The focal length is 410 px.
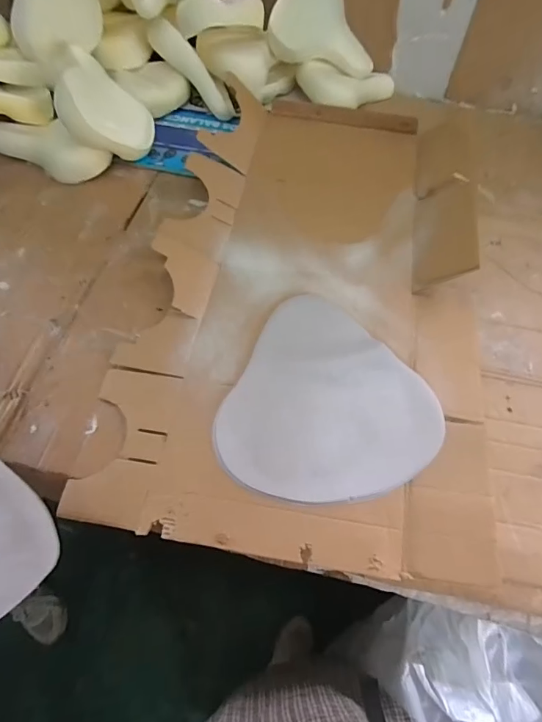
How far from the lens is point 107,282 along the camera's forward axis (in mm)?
758

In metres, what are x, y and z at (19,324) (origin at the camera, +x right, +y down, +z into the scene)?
(-0.429, -0.060, 0.728)

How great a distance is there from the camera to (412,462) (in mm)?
590

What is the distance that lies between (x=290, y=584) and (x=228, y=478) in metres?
0.75

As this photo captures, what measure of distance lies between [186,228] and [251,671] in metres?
1.11

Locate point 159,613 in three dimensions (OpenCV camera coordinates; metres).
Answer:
(-0.300, 0.682, 1.092)

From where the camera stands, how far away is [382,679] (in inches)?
25.13

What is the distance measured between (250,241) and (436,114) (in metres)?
0.57

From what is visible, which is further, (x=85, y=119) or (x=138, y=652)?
(x=138, y=652)

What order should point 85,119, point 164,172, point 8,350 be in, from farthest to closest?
point 164,172 → point 85,119 → point 8,350

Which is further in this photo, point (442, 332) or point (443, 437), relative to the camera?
point (442, 332)

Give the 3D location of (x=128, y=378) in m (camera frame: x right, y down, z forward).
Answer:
(-0.227, 0.030, 0.669)

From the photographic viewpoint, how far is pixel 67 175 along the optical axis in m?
0.91

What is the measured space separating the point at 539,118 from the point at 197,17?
2.741ft

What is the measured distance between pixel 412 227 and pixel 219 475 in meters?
0.61

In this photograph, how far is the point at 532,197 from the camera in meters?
0.88

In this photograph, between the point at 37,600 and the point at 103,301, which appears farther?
the point at 37,600

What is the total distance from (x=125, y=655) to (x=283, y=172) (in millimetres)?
1228

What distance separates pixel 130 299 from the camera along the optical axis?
2.449ft

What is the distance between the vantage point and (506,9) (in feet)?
3.10

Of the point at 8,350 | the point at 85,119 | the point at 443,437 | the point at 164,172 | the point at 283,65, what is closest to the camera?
the point at 443,437

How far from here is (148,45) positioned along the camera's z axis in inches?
39.96

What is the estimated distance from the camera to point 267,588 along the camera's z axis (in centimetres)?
116.1
